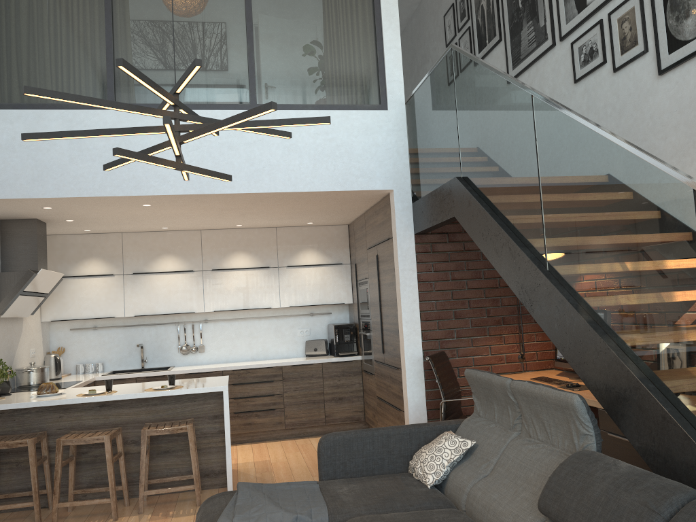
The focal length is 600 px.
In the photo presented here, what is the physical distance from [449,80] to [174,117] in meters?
2.56

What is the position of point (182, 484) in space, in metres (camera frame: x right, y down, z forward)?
(-1.34, 1.81, 4.89)

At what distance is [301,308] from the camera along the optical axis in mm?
7366

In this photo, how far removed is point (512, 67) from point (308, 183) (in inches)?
93.9

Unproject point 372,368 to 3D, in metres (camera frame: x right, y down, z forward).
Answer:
(0.26, 1.12, 6.31)

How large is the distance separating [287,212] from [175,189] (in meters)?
1.44

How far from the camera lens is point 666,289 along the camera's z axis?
2.27 meters

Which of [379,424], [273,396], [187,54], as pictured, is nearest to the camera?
[187,54]

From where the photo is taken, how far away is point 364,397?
22.2ft

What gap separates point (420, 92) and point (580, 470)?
3.47m

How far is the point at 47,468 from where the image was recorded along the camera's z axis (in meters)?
4.64

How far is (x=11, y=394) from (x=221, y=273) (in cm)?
248

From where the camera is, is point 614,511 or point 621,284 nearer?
point 614,511

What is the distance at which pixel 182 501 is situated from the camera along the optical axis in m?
4.64

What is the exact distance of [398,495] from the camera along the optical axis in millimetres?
3173

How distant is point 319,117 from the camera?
2354mm

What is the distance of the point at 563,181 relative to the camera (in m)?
2.94

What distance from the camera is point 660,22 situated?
151 inches

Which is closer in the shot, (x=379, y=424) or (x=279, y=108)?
(x=279, y=108)

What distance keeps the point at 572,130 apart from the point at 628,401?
1.25m

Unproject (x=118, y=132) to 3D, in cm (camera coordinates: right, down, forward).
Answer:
(-89, -50, 234)

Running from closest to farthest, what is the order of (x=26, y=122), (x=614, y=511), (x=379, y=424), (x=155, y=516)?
(x=614, y=511), (x=155, y=516), (x=26, y=122), (x=379, y=424)
